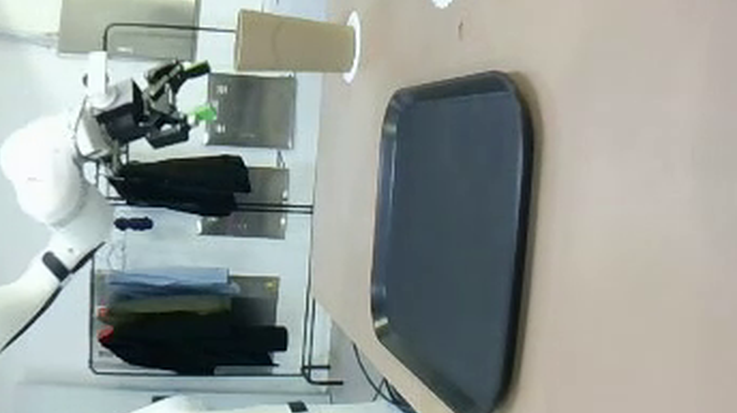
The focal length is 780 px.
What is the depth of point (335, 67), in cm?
104.1
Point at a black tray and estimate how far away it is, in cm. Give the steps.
Location: (448, 257)
Edges: (440, 396), (461, 80)
Apparent span = sqrt((461 - 440)^2 + (396 - 80)^2) = 317 px
True span: about 26.0 cm
Depth = focal length * true span / apparent span = 780 * 26.0 / 317 = 64.0 cm
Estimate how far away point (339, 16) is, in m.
1.111
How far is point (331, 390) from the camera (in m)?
4.495
